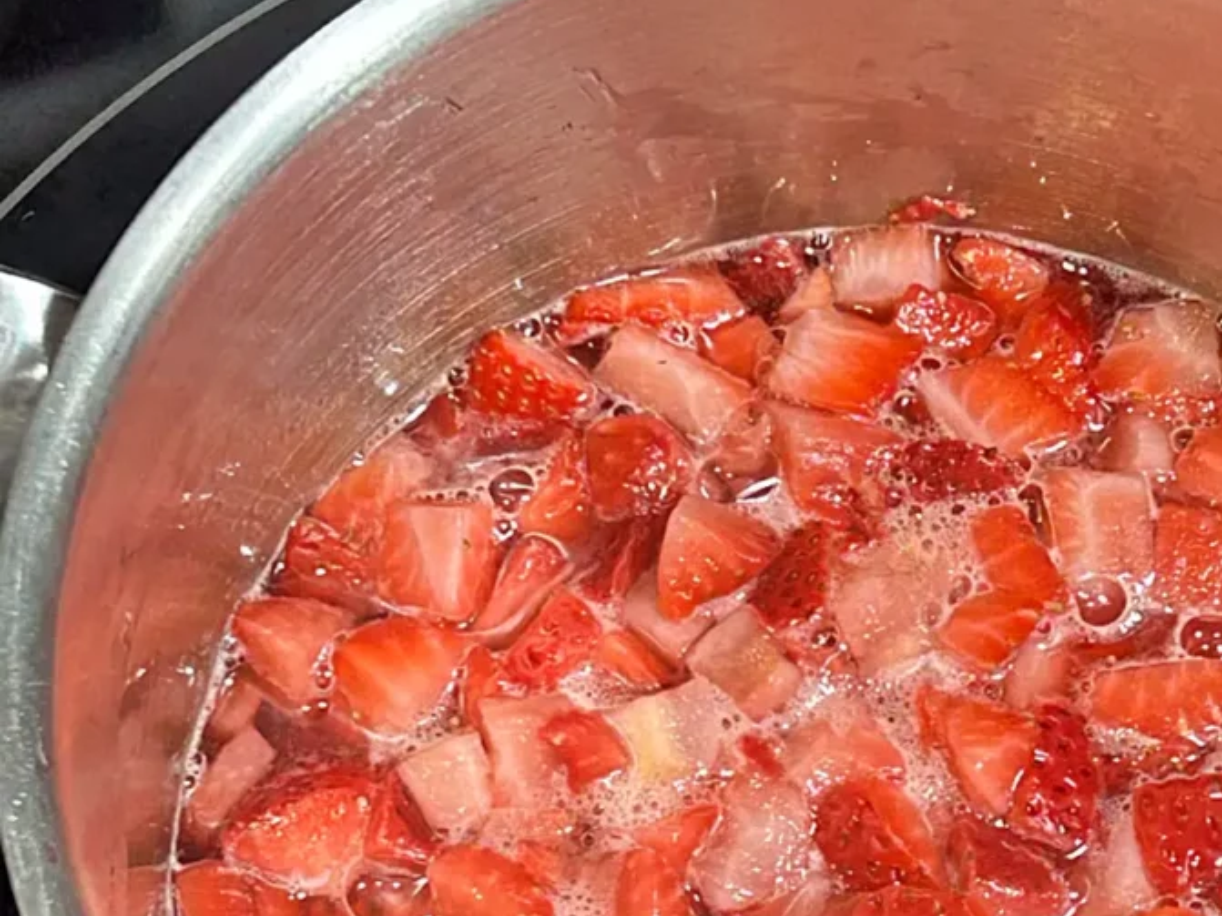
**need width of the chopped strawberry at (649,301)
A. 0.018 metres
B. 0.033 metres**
A

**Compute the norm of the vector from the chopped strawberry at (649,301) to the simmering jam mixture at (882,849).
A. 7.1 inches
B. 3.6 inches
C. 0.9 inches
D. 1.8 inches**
B

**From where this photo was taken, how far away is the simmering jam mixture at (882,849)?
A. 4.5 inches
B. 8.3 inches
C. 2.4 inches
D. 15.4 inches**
D

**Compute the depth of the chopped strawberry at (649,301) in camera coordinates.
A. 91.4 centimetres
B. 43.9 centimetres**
B

